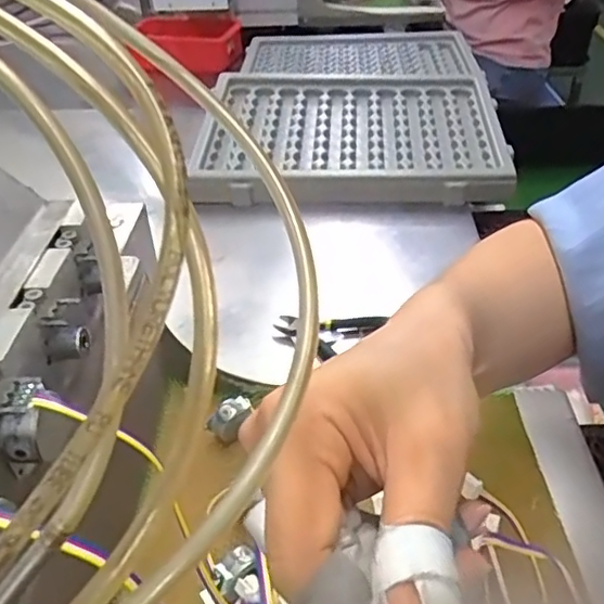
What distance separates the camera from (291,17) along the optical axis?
1.303 metres

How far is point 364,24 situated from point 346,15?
0.045 meters

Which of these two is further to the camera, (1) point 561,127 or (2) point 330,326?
(1) point 561,127

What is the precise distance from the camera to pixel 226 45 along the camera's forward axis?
3.973 feet

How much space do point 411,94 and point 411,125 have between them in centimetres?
9.2

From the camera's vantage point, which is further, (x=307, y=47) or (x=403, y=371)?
(x=307, y=47)

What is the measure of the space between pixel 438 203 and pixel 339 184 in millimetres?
122

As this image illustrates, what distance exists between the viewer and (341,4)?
4.459ft

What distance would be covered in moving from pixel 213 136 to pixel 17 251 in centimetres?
61.7

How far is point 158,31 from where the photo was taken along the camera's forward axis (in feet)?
3.900

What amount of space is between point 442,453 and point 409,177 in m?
0.633

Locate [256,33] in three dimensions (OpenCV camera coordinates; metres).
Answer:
(-0.088, -0.525, 1.259)

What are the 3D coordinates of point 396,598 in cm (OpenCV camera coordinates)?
(2.1, 6.6, 14.1)

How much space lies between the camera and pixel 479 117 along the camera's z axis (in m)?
0.896

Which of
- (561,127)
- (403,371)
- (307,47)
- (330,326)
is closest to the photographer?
(403,371)

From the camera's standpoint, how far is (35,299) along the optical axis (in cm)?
24.6

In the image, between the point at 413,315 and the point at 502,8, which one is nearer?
the point at 413,315

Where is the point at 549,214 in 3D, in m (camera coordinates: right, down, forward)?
(0.136, -0.048, 0.350)

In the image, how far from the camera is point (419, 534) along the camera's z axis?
0.503 ft

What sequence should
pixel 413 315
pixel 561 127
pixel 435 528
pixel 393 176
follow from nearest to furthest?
1. pixel 435 528
2. pixel 413 315
3. pixel 393 176
4. pixel 561 127

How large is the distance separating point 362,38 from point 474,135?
535 millimetres

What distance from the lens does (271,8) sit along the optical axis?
4.202ft

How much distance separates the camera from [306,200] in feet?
2.452
